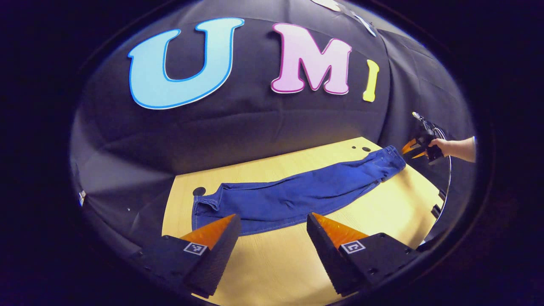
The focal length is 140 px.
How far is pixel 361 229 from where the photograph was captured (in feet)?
0.86

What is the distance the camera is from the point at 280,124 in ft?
1.53

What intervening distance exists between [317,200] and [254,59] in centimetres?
49.1

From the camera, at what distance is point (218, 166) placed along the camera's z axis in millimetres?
523

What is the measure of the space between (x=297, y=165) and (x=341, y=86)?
1.360 feet

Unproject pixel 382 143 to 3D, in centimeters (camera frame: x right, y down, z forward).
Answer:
(86.0, -10.4, 79.0)

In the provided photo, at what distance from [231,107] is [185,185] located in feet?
1.22

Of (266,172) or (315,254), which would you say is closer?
(315,254)

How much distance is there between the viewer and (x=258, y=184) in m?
0.44

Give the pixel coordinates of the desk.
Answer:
(276, 263)

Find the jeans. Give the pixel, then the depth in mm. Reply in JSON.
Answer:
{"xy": [297, 193], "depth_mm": 400}

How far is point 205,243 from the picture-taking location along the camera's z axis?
7.5 cm

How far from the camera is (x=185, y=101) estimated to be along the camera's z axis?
280 millimetres

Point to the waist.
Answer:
[389, 159]

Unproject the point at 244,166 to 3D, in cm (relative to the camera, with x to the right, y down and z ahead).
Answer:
(-11.0, 5.0, 54.3)

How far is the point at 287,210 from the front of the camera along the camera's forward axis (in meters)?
0.35

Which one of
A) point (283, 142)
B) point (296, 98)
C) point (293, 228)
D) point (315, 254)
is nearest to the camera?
point (315, 254)

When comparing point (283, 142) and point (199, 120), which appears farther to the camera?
point (283, 142)

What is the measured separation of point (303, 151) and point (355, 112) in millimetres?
361

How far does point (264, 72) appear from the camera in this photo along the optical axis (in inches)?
12.37
